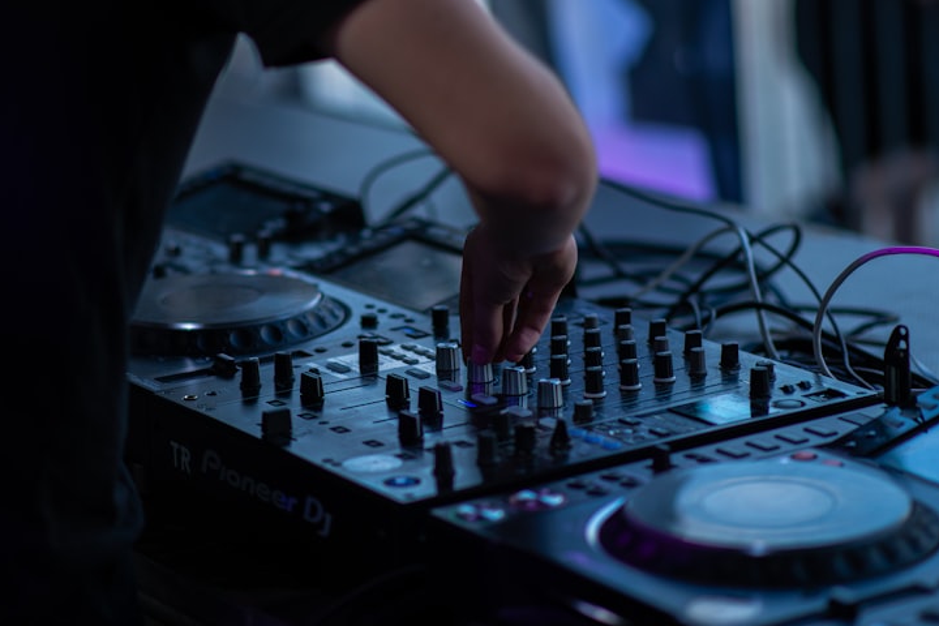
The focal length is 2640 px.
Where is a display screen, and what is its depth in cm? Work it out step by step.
Location: (406, 274)
Edge pixels: (325, 274), (461, 274)
Size in the image = 461 − 325 = 136 px
Physical size ≈ 11.9 cm
Distance = focal length × physical size ÷ size in the image = 2640 × 11.9 ÷ 136 = 231.0 cm
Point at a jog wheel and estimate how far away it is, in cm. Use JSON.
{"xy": [772, 524], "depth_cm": 160.3}
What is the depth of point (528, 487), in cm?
174.0
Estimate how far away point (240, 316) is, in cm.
210.8
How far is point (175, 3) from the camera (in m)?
1.574
